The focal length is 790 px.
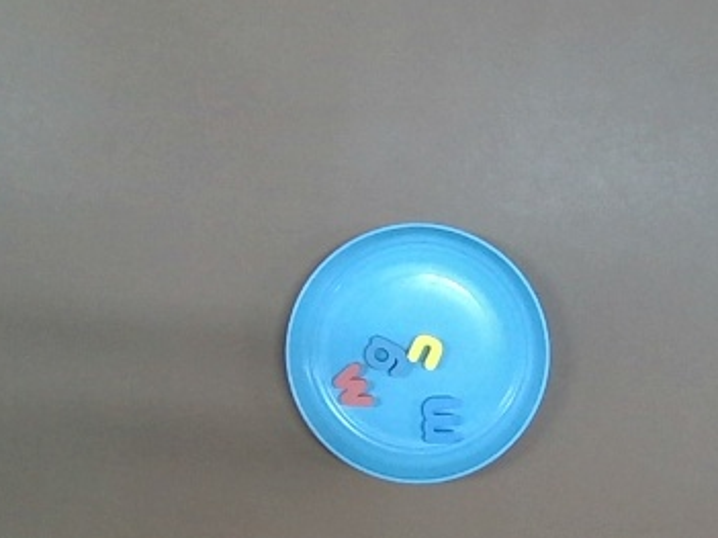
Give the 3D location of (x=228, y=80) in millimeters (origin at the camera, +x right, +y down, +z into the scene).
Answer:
(-98, -142, 620)

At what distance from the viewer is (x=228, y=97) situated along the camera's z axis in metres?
0.620

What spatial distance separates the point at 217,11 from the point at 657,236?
14.76 inches

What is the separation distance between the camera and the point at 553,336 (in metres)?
0.602

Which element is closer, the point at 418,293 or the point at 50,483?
the point at 418,293

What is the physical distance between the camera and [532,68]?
1.957 feet

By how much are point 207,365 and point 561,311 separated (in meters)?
0.279

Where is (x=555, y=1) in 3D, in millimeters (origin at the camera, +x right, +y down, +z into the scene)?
(148, -201, 593)

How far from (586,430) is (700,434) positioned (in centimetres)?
9.1

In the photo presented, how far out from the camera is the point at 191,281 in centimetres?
62.9

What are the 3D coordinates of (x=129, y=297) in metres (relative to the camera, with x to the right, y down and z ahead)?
(-0.177, 0.023, 0.635)

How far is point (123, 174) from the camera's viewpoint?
0.631 metres

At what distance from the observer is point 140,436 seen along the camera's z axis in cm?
64.0

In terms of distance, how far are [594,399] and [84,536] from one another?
42.3cm

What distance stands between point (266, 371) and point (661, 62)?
15.13 inches

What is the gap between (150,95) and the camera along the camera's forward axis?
24.65 inches

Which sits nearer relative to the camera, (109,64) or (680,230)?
(680,230)

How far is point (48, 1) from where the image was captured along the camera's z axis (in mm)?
630

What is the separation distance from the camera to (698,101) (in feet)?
1.918

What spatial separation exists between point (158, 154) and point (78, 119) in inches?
2.61

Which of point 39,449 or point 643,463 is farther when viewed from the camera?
point 39,449
